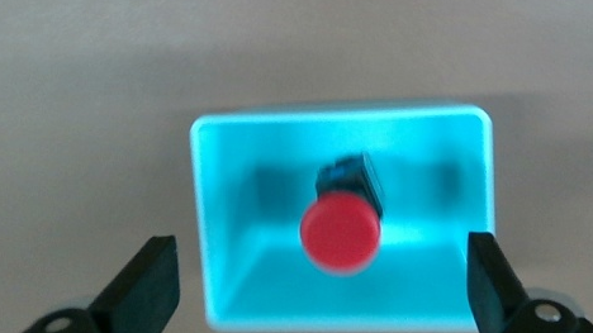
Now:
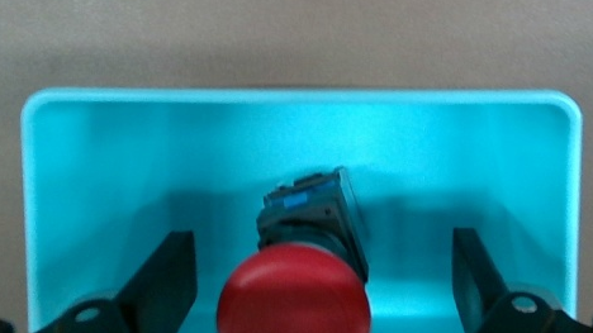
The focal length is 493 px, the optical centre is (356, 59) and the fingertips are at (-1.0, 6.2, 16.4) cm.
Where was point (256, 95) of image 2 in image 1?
[312, 116]
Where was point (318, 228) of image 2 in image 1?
[351, 187]
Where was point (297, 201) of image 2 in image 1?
[338, 174]
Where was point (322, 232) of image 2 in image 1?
[354, 189]
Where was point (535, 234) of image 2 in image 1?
[470, 184]
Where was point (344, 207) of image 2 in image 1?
[366, 176]
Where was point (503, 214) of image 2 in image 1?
[455, 175]
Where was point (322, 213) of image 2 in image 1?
[353, 180]
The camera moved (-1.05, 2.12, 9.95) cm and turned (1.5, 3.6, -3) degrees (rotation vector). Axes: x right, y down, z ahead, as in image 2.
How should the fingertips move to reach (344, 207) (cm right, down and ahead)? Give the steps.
Match in image 1: (366, 176)
Lens distortion: small, but the point shifts too little to triangulate reliably
Estimated depth ≈ 17.0 cm
Right of the camera = (x - centre x) × depth / focal length = (344 - 356) × 17.0 / 493 = -0.4 cm
Down from the camera = (y - centre y) × depth / focal length = (207 - 59) × 17.0 / 493 = 5.1 cm
Offset = (right, down, depth) - fingertips = (-0.4, 5.1, 17.0) - (-1.0, 6.2, 16.4) = (0.6, -1.1, 0.6) cm
Between the fingers? maybe
